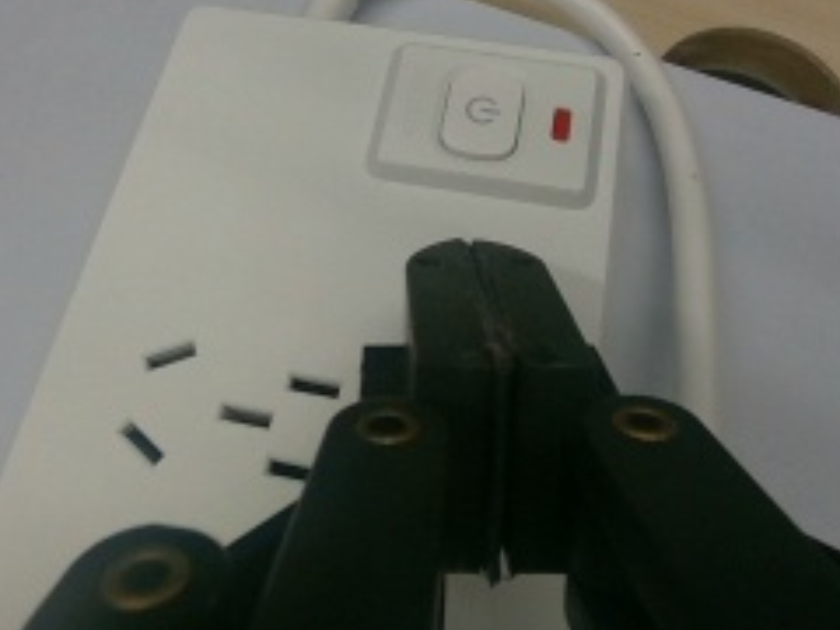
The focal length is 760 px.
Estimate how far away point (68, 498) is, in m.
0.110
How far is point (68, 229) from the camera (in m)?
0.156
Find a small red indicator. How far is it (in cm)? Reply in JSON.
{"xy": [558, 113], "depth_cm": 13.1}
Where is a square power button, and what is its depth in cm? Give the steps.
Pixel: (488, 117)
Opposite edges: (384, 103), (598, 135)
Size in the image = sqrt((598 - 384)^2 + (135 - 103)^2) = 216 px
Physical size ≈ 3.7 cm
Distance = focal length * physical size / size in the image = 760 * 3.7 / 216 = 13.0 cm
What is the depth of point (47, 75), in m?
0.173
